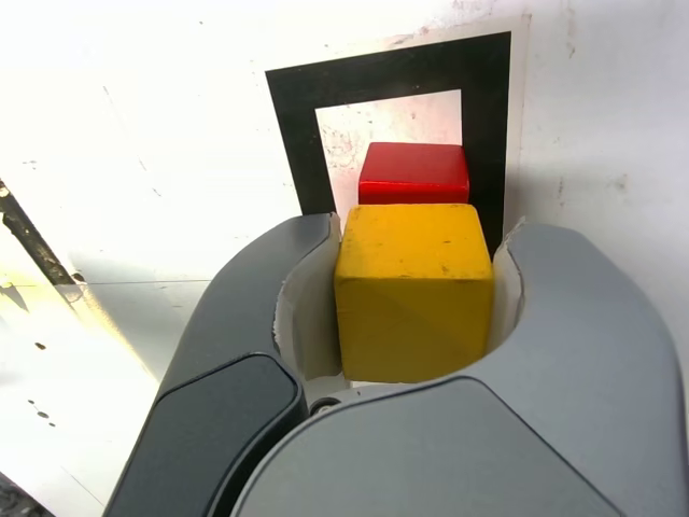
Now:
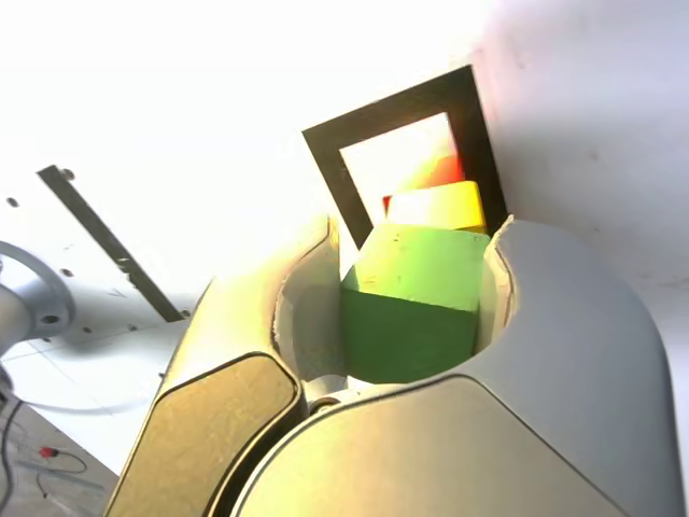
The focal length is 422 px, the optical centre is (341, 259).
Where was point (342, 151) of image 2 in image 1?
[319, 112]
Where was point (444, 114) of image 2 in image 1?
[458, 92]
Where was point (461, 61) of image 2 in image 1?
[499, 24]
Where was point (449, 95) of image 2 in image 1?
[471, 67]
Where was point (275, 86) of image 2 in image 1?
out of view
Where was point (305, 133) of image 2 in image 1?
[270, 76]
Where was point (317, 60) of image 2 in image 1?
out of view
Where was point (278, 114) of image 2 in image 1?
[239, 41]
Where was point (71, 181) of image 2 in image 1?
out of view
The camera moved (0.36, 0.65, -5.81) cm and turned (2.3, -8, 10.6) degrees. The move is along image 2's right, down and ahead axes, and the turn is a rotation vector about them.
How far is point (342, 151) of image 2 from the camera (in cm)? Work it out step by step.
Same point in image 1: (319, 112)
Lens distortion: small
Corrected for the turn = (319, 112) rotated by (-2.3, 8, -10.6) degrees = (353, 132)
Shift in y = 132 - 151 = -19 px
Pixels from centre = 132 - 259 = -127 px
Depth = (focal length · move down - pixels from centre · move ahead) / shift = (422 · 0.65 - (-127) · (-5.81)) / (-19) = (274.3 - 737.87) / (-19) = -463.57 / (-19) = 24.4 cm
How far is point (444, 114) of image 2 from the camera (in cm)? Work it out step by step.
Same point in image 1: (458, 92)
Lens distortion: small
Corrected for the turn = (458, 92) rotated by (-2.3, 8, -10.6) degrees = (489, 80)
Shift in x = 489 - 444 = 45 px
Pixels from centre = 489 - 341 = 148 px
Depth = (focal length · move right - pixels from centre · move ahead) / shift = (422 · 0.36 - 148 · (-5.81)) / 45 = (151.92 - (-859.88)) / 45 = 1011.8 / 45 = 22.5 cm
